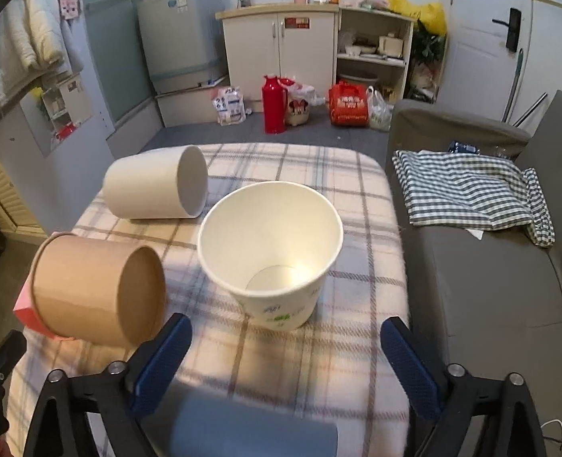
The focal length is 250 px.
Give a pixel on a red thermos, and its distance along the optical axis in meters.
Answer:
(274, 105), 1.285 meters

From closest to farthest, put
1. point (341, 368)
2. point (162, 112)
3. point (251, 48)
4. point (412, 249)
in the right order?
point (341, 368), point (412, 249), point (251, 48), point (162, 112)

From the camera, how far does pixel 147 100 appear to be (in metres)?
1.446

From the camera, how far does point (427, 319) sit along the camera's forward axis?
39.7 centimetres

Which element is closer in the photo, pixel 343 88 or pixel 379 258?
pixel 379 258

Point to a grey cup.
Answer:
[251, 447]

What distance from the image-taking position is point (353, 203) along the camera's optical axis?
24.2cm

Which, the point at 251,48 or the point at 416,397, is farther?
the point at 251,48

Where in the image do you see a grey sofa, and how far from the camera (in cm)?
(488, 299), 35.0 cm

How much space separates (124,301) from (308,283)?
0.107m

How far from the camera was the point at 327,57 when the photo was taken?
126.5cm

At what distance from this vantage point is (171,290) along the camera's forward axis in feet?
0.619

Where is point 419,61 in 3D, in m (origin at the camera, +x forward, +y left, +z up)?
(1.266, -0.973, 1.234)

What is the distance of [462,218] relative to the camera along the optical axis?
468 mm

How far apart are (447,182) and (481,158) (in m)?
0.171

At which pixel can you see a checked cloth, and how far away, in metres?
(472, 191), 0.504 metres

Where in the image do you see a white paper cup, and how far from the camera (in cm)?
(271,251), 18.0 cm

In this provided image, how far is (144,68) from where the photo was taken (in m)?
1.310

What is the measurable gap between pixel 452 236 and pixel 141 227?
578 millimetres

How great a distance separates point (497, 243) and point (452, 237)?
147 millimetres

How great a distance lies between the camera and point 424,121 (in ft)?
2.065

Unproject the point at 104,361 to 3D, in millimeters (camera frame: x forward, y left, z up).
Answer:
(144, 149, -107)
